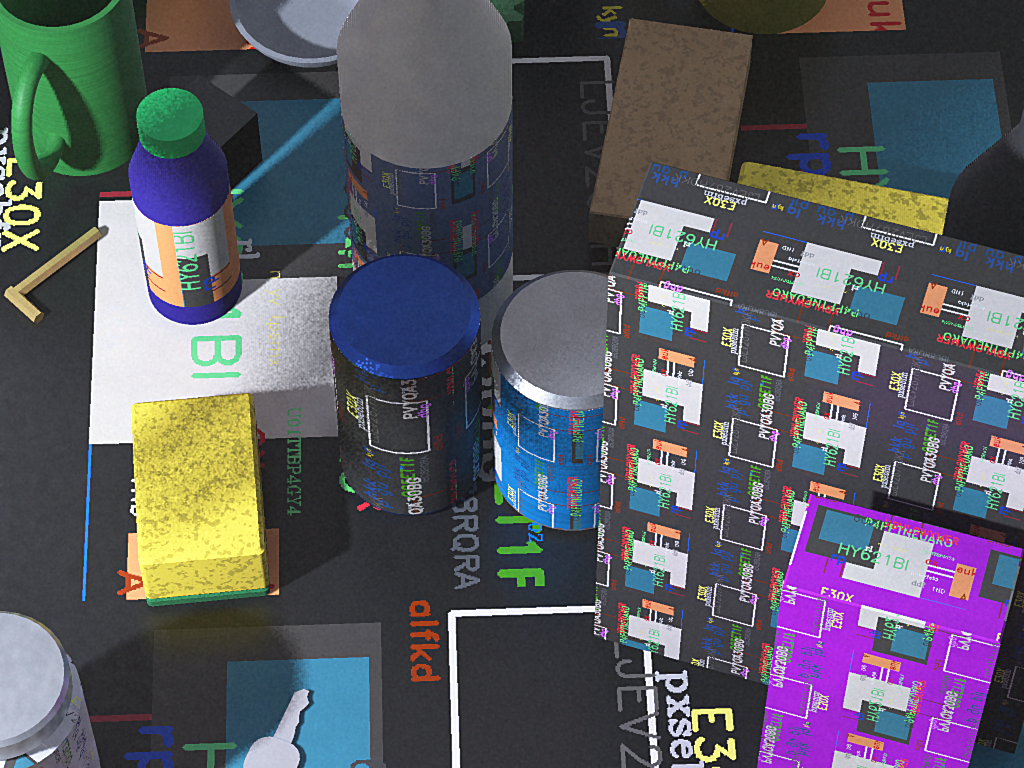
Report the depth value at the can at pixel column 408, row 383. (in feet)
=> approximately 4.5ft
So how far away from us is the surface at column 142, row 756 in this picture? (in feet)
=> approximately 4.6ft
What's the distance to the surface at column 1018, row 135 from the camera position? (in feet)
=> approximately 4.2ft
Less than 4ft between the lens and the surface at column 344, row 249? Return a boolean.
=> false
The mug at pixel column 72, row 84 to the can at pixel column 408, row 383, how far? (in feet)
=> approximately 0.9ft
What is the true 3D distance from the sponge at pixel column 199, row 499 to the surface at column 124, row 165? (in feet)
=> approximately 0.7ft
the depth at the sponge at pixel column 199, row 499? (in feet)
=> approximately 4.7ft
